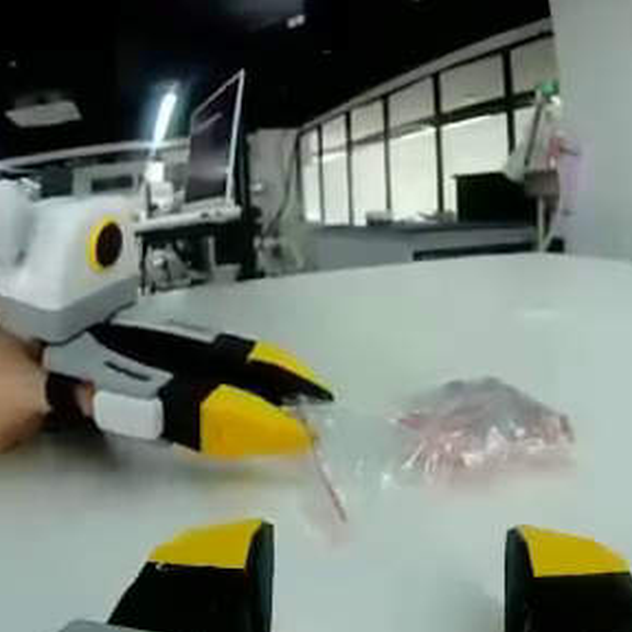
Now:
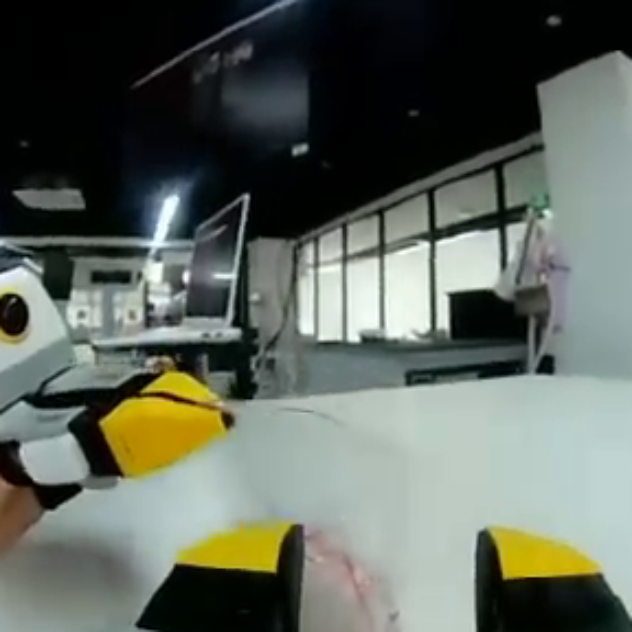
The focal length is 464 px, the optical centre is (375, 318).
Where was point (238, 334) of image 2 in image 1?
[238, 213]
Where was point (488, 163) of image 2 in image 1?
[494, 48]
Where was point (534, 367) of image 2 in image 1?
[543, 247]
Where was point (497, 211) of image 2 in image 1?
[504, 96]
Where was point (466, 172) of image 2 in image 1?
[472, 56]
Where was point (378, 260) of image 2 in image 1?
[383, 145]
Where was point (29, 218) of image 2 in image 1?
[24, 137]
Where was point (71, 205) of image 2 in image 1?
[66, 117]
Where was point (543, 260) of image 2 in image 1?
[552, 143]
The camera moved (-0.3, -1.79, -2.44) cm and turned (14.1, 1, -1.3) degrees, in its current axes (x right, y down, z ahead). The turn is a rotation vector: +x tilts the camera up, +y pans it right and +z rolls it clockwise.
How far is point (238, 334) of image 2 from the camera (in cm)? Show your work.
In image 1: (238, 213)
Lens distortion: too large to triangulate
Depth ≈ 75.0 cm
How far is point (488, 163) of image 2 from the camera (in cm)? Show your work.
In image 1: (494, 48)
Lens distortion: too large to triangulate
Depth ≈ 377.1 cm
